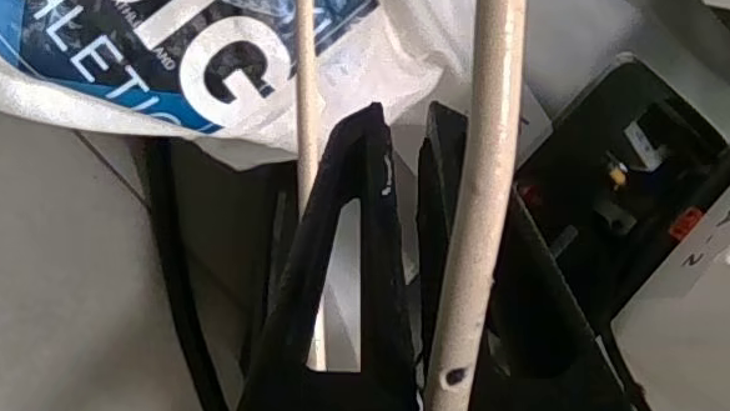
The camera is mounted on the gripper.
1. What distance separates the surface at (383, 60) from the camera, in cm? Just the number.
37
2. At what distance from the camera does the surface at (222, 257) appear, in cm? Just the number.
76
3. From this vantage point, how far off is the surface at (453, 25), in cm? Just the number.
39
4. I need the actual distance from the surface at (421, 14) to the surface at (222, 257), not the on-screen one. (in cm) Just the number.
45
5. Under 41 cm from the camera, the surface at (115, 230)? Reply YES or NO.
NO.
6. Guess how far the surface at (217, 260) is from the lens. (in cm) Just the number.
76
